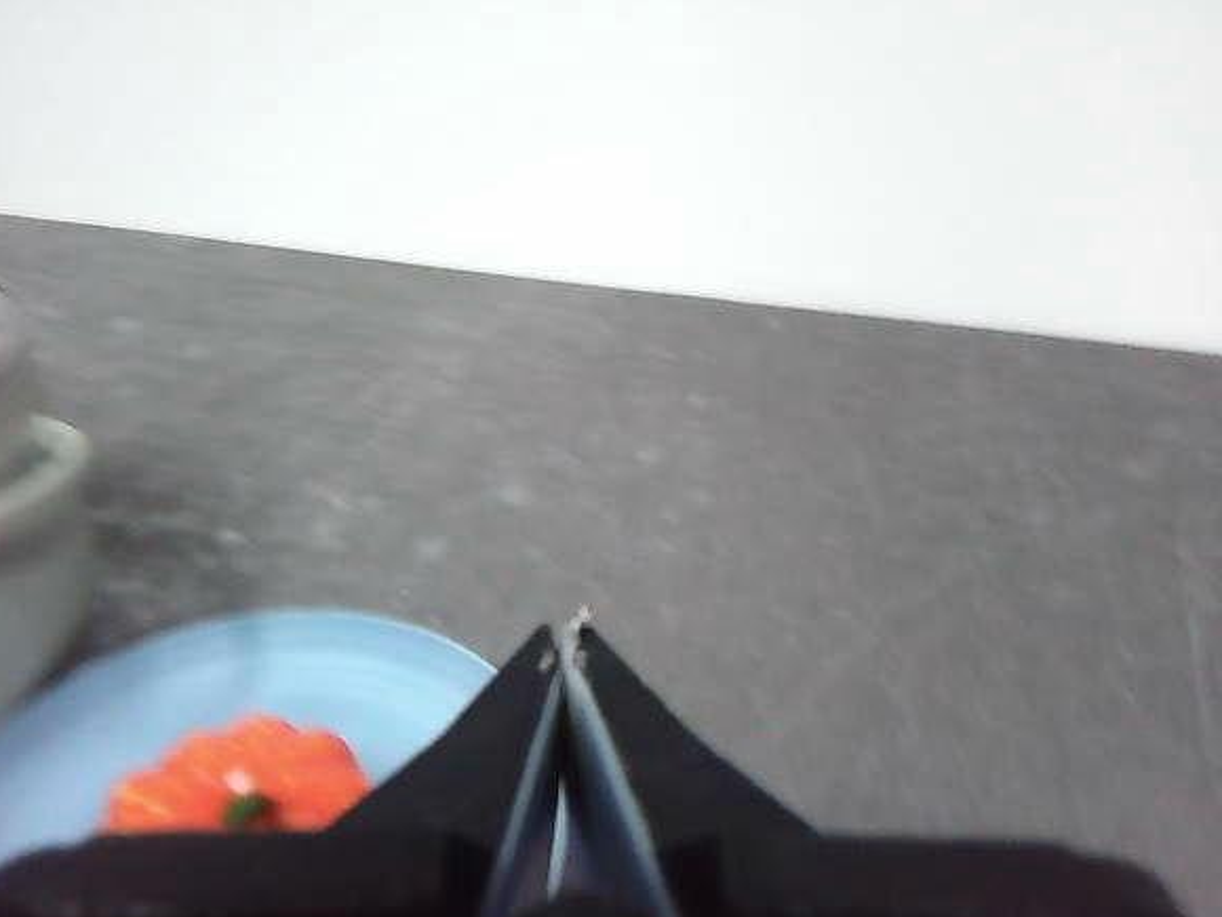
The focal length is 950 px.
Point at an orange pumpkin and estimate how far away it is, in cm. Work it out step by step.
Pixel: (255, 774)
Edge pixels: (132, 774), (360, 771)
Size in the image = √((360 − 132)² + (774 − 771)²) = 228 px
Real size ≈ 6.3 cm
Depth = focal length × real size ÷ size in the image = 950 × 6.3 ÷ 228 = 26.2 cm
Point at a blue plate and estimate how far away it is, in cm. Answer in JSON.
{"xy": [376, 679], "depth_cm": 37.4}
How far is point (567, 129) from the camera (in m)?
0.75
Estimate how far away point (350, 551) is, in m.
0.46
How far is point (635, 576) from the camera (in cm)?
45.1
